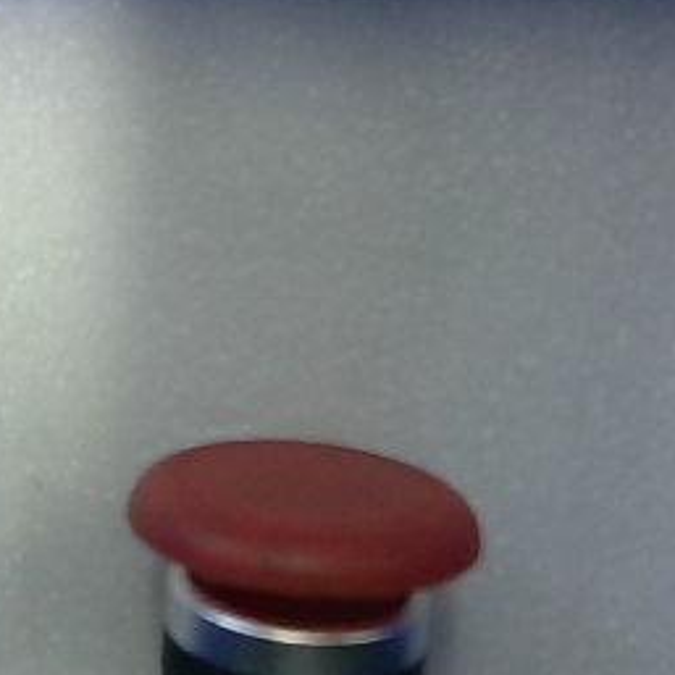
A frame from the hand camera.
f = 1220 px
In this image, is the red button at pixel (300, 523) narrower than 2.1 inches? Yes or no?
yes
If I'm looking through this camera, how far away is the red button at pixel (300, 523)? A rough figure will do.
It's 13 centimetres away.
